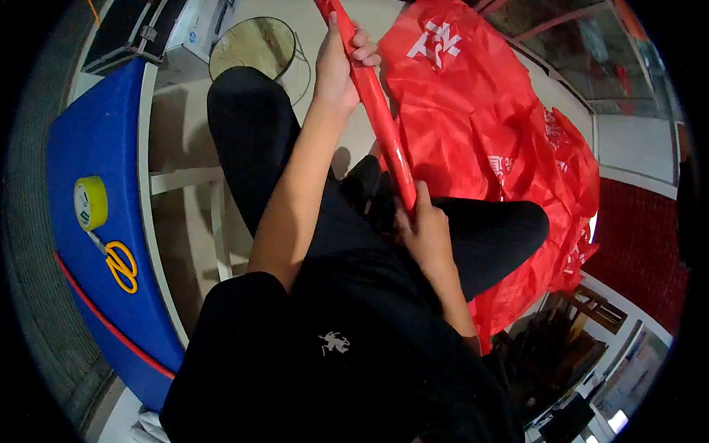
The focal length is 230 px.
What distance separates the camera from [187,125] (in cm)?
77.5

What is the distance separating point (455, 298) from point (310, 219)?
0.815 feet

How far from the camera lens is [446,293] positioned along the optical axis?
12.25 inches

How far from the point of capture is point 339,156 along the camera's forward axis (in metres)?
0.858

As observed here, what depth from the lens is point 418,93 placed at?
2.584 feet

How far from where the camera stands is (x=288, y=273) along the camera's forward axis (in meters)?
0.310

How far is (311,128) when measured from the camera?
26.0 centimetres

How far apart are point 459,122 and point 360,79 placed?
0.748 m

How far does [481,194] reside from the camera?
94.3 cm

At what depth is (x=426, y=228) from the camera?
30.2 cm

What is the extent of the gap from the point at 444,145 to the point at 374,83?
680mm

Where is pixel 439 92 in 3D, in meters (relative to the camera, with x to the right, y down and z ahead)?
(0.361, -0.534, 0.795)

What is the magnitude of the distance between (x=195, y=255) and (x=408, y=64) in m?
1.322

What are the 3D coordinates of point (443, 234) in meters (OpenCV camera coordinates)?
(0.127, 0.020, 0.309)

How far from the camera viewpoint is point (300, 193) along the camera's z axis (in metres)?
0.284

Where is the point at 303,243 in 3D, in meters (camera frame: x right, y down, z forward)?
(-0.072, 0.031, 0.314)

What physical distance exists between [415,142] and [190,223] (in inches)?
41.47

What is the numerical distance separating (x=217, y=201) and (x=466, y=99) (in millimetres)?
1079
